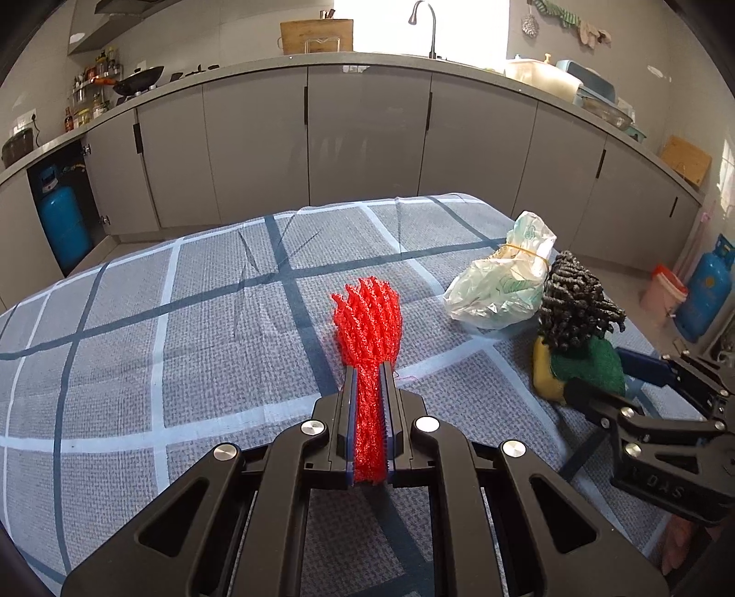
With point [480, 479] set to zero depth, point [398, 116] sits at 76.9cm.
